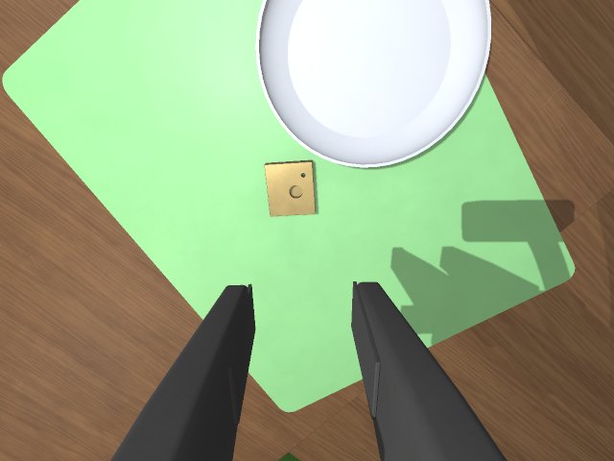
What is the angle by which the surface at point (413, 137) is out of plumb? Around 54°.
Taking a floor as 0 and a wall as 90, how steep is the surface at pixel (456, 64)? Around 28°.
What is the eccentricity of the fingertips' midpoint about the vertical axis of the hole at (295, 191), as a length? Around 4 cm.
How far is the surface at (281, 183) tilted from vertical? Around 90°.
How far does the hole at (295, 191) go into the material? Around 1 cm.
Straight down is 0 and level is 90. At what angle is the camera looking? Around 20°.
